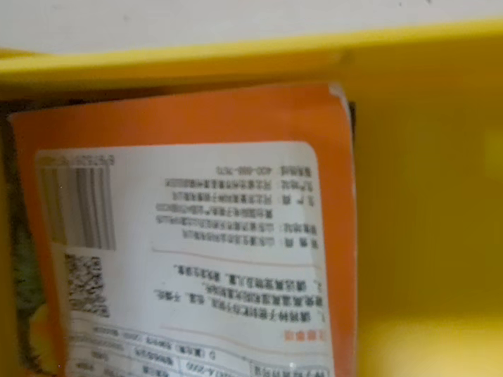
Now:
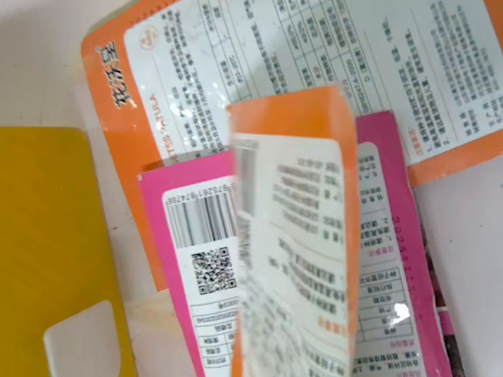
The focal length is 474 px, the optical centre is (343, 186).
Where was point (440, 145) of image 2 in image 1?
out of view
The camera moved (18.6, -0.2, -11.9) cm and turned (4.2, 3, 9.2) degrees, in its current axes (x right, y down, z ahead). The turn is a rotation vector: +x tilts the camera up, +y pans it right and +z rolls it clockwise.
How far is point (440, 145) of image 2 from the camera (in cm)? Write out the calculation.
In image 1: out of view, so can't triangulate
Estimated depth ≈ 17.9 cm
